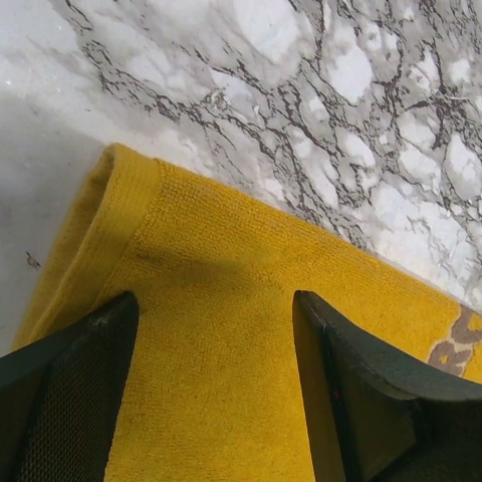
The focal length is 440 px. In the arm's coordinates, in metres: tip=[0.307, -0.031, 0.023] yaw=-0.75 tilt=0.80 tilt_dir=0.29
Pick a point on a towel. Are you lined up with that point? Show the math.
Towel: at (169, 238)
Where the gripper would land, going straight down: (200, 292)
Offset right in the image ~ -0.014 m
Offset up in the image ~ 0.022 m
Image right, in the arm's axes = (cos(yaw), sin(yaw)) = (cos(-0.75), sin(-0.75)) = (0.732, -0.682)
Image up, in the arm's axes = (-sin(yaw), cos(yaw)) = (0.682, 0.732)
Move = offset right * image right + offset up * image up = -0.014 * (0.732, -0.682) + 0.022 * (0.682, 0.732) = (0.005, 0.026) m
Goal = tip + move = (0.307, -0.031) + (0.005, 0.026) = (0.312, -0.005) m
Distance to move = sqrt(0.005**2 + 0.026**2) = 0.026 m
Lined up (within 0.02 m)? 0.026 >= 0.02, so no
